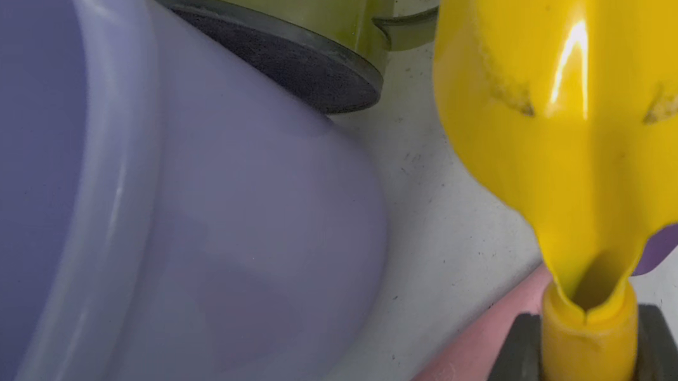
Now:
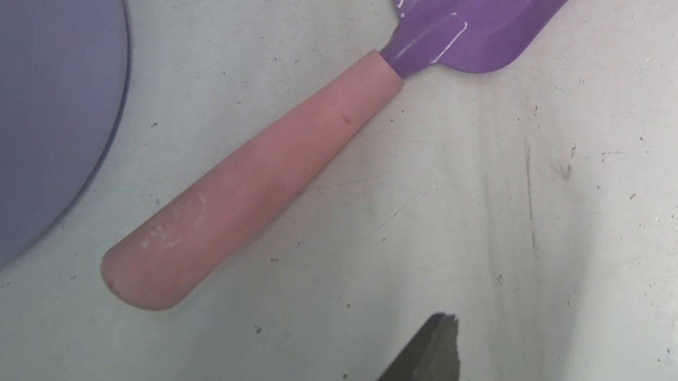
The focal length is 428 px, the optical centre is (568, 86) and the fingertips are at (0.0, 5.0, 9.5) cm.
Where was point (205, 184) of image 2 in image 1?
[453, 357]
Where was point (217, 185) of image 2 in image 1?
[461, 358]
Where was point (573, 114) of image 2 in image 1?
out of view
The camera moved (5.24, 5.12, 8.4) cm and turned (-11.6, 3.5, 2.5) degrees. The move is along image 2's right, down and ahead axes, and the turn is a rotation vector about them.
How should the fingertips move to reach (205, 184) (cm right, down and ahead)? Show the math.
Same point in image 1: (453, 357)
Lens distortion: small
With the camera's turn undone = (453, 357) rotated by (11.6, -3.5, -2.5) degrees = (447, 256)
Parallax in x = 447 − 205 = 242 px
Pixels from centre = 447 − 568 = -121 px
Depth = (focal length × move right − pixels from centre × move ahead) ÷ parallax = (428 × 5.24 − (-121) × 8.4) ÷ 242 = (2242.72 − (-1016.4)) ÷ 242 = 3259.12 ÷ 242 = 13.5 cm
Right of the camera ≈ -11.5 cm
Down from the camera ≈ 2.9 cm
From the fingertips = (right, down, depth) − fingertips = (-11.5, 2.9, 13.5) − (0.0, 5.0, 9.5) = (-11.5, -2.1, 4.0) cm
Between the fingers? no
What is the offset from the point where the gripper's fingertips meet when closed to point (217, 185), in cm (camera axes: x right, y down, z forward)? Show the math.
Same point in image 1: (461, 358)
Lens distortion: small
With the camera's turn undone = (461, 358) rotated by (11.6, -3.5, -2.5) degrees = (454, 256)
Parallax in x = 454 − 217 = 237 px
Pixels from centre = 454 − 568 = -114 px
Depth = (focal length × move right − pixels from centre × move ahead) ÷ parallax = (428 × 5.24 − (-114) × 8.4) ÷ 237 = (2242.72 − (-957.6)) ÷ 237 = 3200.32 ÷ 237 = 13.5 cm
Right of the camera ≈ -11.2 cm
Down from the camera ≈ 2.9 cm
From the fingertips = (right, down, depth) − fingertips = (-11.2, 2.9, 13.5) − (0.0, 5.0, 9.5) = (-11.2, -2.1, 4.0) cm
Between the fingers? no
